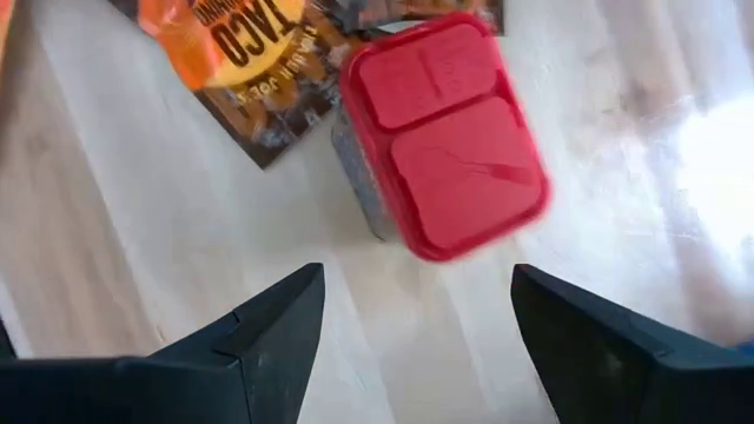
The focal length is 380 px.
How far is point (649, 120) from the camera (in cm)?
21.4
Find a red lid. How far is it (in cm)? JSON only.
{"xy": [441, 130], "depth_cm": 11.0}
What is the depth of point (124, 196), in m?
0.169
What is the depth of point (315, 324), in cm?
9.6
